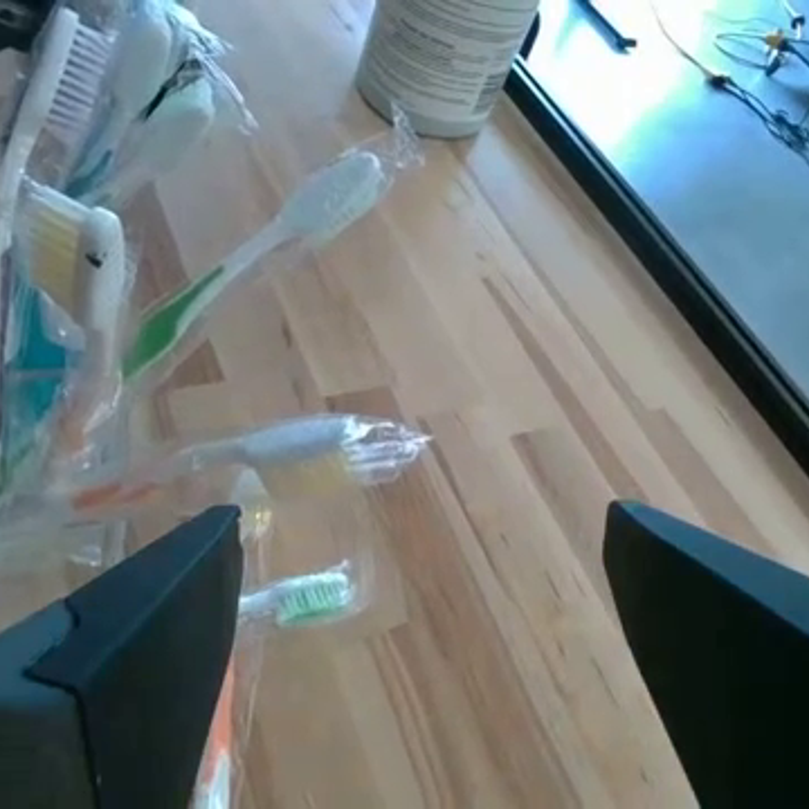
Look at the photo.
In the gripper frame, how far must I translate up or down so I'm aligned with the toothbrush at (340, 192)? Answer: Target offset 0.039 m up.
Is the toothbrush at (340, 192) leftward or rightward of the gripper? Answer: Left.
What is the remaining forward travel for the fingers to reach the toothbrush at (340, 192)? Answer: Approximately 0.121 m.
